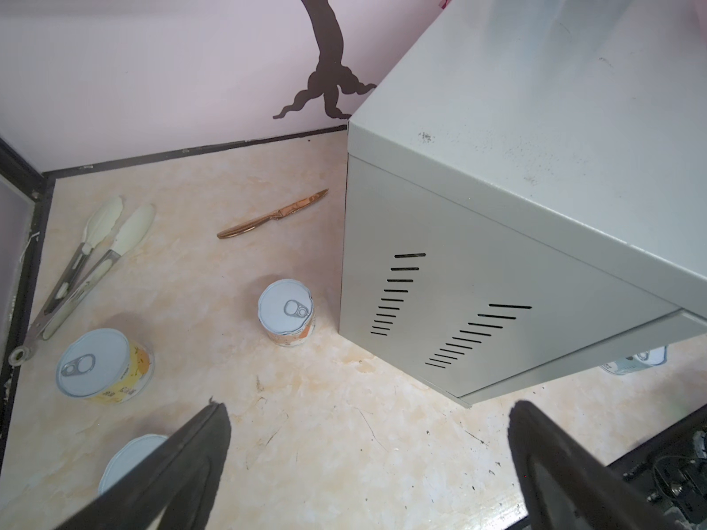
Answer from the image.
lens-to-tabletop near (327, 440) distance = 395 millimeters
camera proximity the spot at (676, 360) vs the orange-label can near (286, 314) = The orange-label can near (286, 314)
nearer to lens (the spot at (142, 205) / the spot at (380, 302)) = The spot at (380, 302)
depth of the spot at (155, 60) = 506 millimeters
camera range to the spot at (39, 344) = 431 millimeters
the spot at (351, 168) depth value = 177 millimeters
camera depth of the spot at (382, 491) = 373 millimeters
